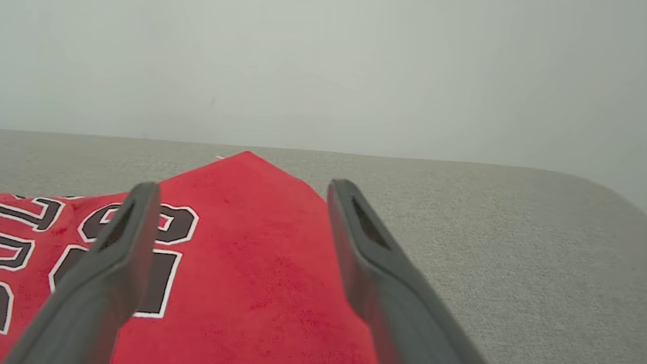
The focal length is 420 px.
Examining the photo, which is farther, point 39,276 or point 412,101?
point 412,101

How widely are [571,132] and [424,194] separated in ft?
1.280

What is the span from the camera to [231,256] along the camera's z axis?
26.1 centimetres

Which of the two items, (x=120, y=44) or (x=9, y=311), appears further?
(x=120, y=44)

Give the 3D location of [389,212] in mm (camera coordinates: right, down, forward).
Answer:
(57, 27, 384)

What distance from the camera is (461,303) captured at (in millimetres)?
293

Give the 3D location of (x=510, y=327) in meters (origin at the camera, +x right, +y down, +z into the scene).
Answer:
(0.117, 0.092, 0.281)

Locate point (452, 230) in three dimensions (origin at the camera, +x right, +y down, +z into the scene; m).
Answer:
(0.107, 0.041, 0.372)

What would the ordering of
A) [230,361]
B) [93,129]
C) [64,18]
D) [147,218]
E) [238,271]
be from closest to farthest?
1. [147,218]
2. [230,361]
3. [238,271]
4. [64,18]
5. [93,129]

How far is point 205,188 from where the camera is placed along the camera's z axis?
31.4 cm

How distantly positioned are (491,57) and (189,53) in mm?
448

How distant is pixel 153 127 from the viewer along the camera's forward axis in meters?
0.682

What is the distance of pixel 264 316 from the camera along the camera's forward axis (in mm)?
232

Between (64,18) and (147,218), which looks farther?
(64,18)

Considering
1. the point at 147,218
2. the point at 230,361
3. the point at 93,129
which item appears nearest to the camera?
the point at 147,218

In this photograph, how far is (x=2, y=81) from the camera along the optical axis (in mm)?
643

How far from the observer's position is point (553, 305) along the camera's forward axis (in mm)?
307

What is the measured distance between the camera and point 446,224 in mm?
379

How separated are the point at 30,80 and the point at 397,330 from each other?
78.7cm

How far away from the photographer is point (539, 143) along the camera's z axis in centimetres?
69.6

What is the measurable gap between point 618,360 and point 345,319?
172 millimetres

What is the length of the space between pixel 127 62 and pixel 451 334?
0.689m

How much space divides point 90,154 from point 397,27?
451 millimetres
